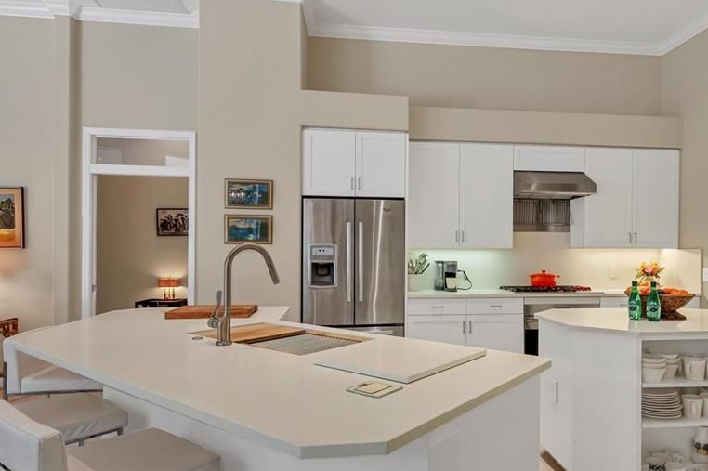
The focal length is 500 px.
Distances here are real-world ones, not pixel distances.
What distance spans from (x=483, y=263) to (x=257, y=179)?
2348 millimetres

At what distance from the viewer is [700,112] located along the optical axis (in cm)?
443

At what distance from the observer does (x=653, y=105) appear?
5.08 meters

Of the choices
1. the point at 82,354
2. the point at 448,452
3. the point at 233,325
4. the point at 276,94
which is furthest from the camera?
the point at 276,94

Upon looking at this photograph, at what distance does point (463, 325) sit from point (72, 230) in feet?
11.6

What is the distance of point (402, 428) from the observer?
103 cm

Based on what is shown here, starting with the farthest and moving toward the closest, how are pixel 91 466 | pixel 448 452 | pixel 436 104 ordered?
pixel 436 104, pixel 91 466, pixel 448 452

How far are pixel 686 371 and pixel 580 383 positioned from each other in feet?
1.76

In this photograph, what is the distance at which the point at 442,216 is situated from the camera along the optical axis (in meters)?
4.57

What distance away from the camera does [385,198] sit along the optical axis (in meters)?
4.24

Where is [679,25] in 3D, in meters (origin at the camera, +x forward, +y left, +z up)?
(4.55, -3.14, 2.03)

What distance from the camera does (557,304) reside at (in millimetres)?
4430

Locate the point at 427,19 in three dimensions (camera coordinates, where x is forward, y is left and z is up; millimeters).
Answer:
(4694, -709, 2039)

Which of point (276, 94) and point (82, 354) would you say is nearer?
point (82, 354)

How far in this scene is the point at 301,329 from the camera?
7.49 feet

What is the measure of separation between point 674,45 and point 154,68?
509 centimetres

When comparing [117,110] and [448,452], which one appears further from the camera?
[117,110]

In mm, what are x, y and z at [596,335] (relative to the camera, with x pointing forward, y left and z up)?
(2413, -1237, -511)

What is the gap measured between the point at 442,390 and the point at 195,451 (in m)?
0.80

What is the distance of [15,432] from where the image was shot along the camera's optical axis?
1.27 meters

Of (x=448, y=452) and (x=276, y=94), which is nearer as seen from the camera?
(x=448, y=452)

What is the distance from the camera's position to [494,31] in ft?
16.1

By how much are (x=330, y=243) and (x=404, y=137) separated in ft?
3.69
